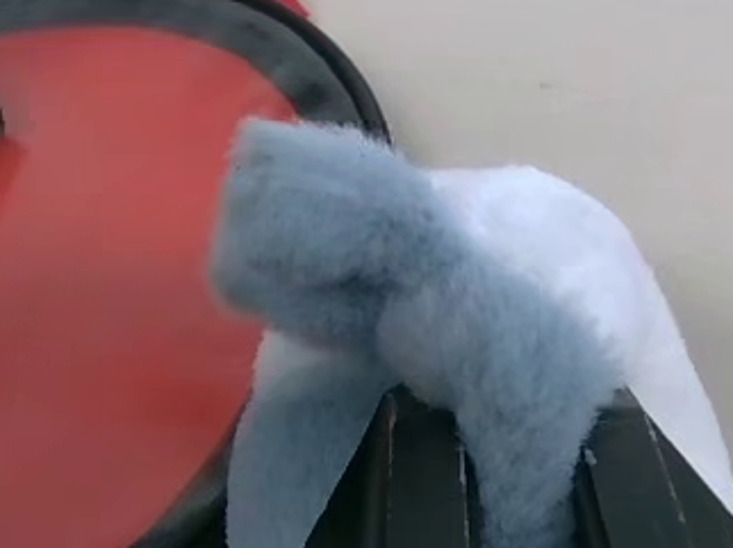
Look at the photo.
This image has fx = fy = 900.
what is distance of the point at (504, 512) to the camera -> Around 6.7 cm
what is distance of the point at (583, 230) to the camera -> Around 9.0 cm
what is distance of the point at (390, 210) to the camera -> Around 7.6 cm
